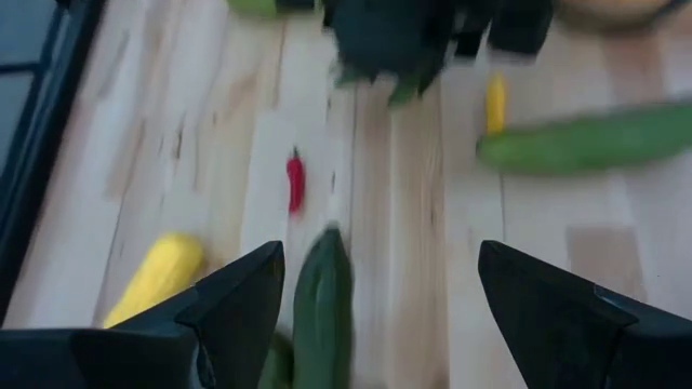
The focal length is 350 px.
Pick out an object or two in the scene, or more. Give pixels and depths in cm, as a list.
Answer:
- yellow squash (158, 272): 27.1 cm
- dark green cucumber (323, 297): 25.2 cm
- red chilli (294, 182): 30.3 cm

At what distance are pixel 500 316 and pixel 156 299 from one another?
266mm

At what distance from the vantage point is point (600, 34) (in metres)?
0.301

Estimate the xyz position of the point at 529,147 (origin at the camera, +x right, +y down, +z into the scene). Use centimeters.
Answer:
(12.9, -3.7, 25.1)

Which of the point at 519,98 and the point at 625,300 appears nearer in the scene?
the point at 625,300

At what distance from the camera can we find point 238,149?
0.334 m

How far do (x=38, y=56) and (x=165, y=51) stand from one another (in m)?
1.929

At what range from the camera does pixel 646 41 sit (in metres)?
0.292

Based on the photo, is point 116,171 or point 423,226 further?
point 116,171

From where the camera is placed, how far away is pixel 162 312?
0.064 metres

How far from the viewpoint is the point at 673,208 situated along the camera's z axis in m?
0.252

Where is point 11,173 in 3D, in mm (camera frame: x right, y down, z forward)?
(-347, -26, 355)

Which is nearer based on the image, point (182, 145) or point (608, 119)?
point (608, 119)

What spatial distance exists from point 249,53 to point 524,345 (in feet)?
1.216

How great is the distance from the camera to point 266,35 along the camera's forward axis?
370 mm

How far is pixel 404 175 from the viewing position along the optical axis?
297 millimetres

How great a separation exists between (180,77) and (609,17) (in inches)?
16.16

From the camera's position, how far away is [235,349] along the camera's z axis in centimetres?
7.3
